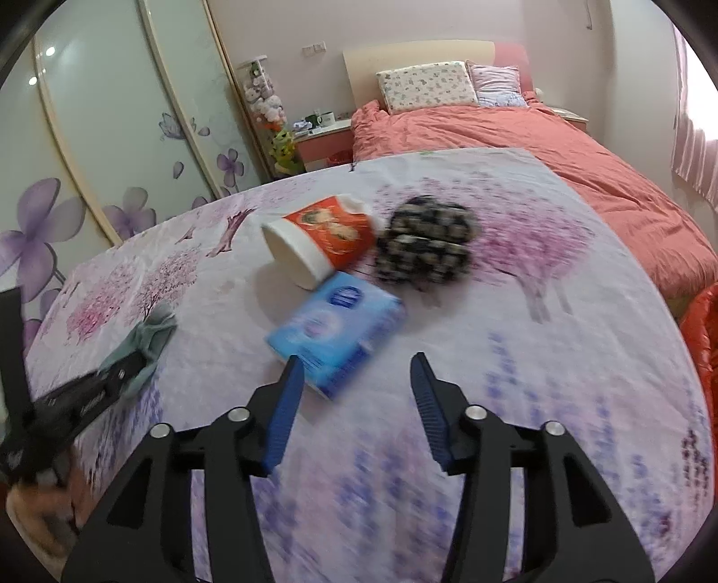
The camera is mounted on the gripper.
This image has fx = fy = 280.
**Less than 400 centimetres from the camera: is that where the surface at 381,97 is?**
Yes.

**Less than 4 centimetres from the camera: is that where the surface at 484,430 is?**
No.

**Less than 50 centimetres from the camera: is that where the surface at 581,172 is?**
No.

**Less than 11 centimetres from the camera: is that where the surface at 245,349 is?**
No.

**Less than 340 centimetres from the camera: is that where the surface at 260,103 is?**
Yes.

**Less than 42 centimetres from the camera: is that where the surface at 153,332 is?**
Yes.

